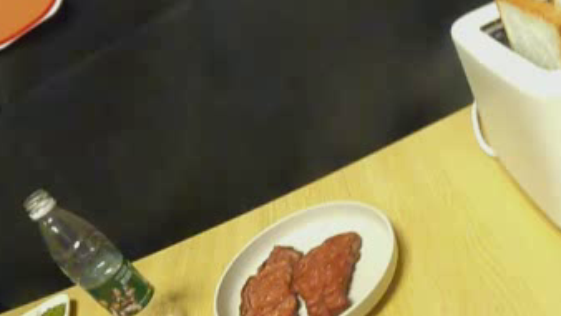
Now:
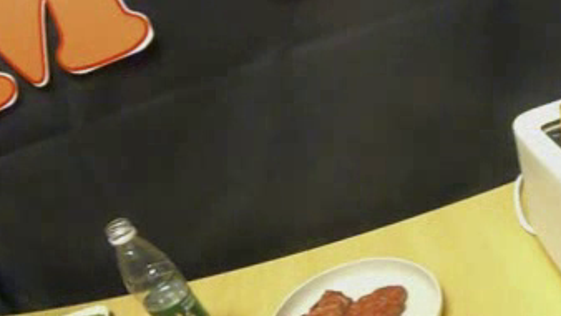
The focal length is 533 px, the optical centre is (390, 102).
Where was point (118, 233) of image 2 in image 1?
[38, 206]
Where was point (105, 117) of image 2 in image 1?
[30, 92]
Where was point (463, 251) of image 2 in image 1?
[419, 186]
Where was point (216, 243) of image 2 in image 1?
[161, 211]
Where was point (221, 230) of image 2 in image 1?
[164, 196]
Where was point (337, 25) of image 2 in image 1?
out of view
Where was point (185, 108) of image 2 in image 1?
[106, 69]
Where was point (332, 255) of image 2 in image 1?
[281, 208]
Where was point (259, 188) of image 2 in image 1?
[198, 146]
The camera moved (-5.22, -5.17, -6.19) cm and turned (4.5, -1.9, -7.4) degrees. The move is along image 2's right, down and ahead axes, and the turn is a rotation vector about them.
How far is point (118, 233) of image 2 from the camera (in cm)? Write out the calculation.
Same point in image 1: (38, 206)
Lens distortion: too large to triangulate
Depth by eye ≈ 47.5 cm
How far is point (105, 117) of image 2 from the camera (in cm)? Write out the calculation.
Same point in image 1: (30, 92)
Lens distortion: too large to triangulate
Depth by eye ≈ 65.6 cm
